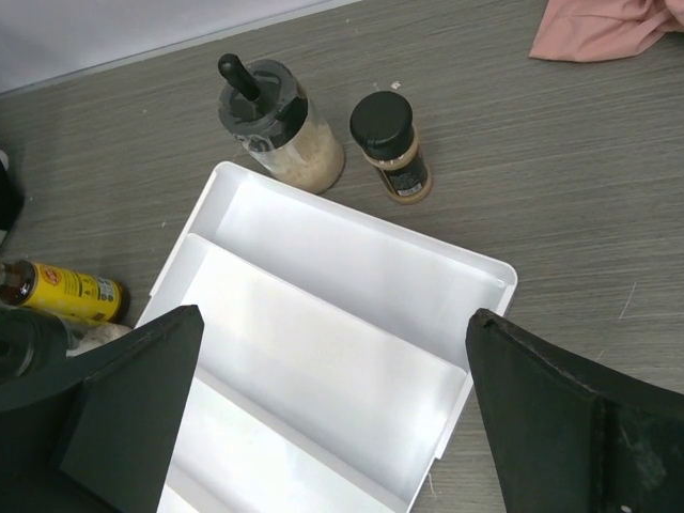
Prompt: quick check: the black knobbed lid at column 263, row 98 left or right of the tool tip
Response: left

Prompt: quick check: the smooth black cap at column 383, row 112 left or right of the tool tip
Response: right

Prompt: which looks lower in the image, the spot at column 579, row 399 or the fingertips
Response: the spot at column 579, row 399

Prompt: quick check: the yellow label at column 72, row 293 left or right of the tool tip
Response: left

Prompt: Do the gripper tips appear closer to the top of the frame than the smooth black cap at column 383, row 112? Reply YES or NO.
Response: NO

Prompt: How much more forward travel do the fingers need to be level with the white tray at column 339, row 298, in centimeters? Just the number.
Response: 14.0

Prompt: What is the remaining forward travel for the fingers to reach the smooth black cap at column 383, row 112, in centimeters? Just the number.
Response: 18.1

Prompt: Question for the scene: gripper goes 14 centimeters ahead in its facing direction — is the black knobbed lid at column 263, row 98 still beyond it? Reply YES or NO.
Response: YES

